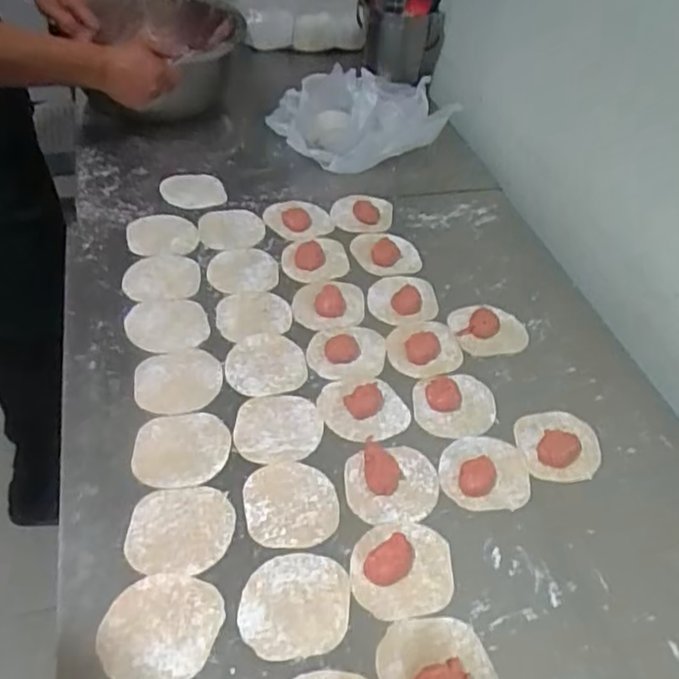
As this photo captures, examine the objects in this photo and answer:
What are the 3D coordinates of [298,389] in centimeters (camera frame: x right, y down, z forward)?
(-4.2, 5.1, 67.2)

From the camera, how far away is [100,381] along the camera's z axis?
66.4 centimetres

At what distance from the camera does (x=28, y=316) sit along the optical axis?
110.7cm

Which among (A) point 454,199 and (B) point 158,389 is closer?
(B) point 158,389

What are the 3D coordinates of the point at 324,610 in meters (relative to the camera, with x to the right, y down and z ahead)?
(-0.011, 0.212, 0.511)

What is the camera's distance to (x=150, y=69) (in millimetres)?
933

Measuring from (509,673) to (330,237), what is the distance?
0.551m

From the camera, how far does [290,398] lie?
665 millimetres

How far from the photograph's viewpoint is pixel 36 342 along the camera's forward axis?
1176 millimetres

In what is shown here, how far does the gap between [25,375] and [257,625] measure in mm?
949

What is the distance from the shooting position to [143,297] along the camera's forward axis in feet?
2.443

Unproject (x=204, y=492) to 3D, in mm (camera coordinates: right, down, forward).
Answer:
(-120, 136, 577)

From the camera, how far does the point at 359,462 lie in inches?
23.97

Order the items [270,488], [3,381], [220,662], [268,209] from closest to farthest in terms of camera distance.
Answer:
[220,662]
[270,488]
[268,209]
[3,381]

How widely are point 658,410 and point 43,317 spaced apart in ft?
3.077

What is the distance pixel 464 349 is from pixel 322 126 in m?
0.468

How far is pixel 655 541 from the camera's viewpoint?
0.579 m

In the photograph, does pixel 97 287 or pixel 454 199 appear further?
pixel 454 199

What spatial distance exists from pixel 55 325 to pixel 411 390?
70.8cm

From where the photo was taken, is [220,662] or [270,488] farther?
[270,488]

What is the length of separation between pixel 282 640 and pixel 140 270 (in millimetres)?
467

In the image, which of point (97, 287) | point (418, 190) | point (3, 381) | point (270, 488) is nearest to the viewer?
point (270, 488)

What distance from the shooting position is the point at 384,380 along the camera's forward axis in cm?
68.5
